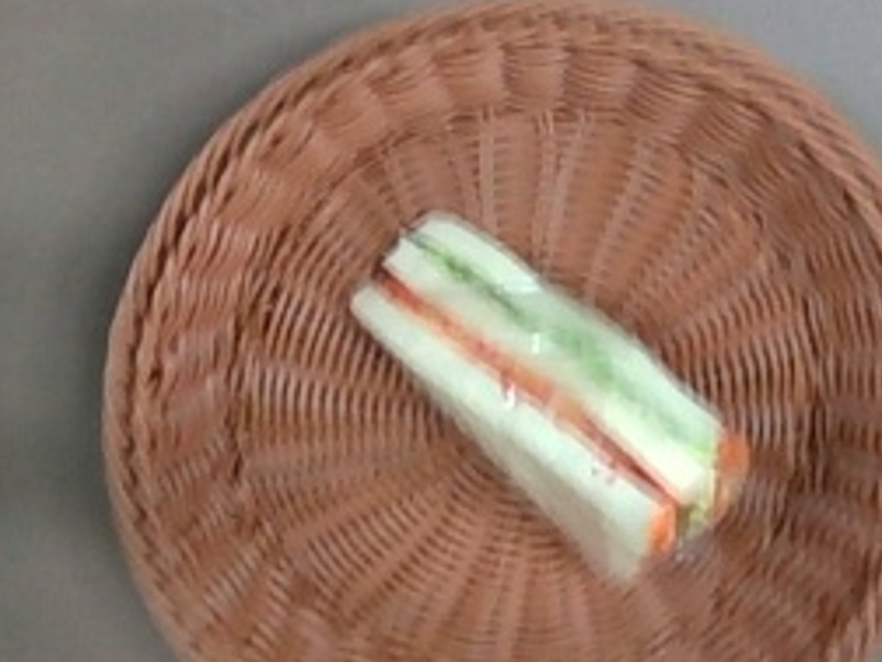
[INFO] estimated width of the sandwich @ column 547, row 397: 6.0 cm
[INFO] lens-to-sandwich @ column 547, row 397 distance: 42.8 cm
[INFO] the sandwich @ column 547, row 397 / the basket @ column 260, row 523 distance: 14.7 cm
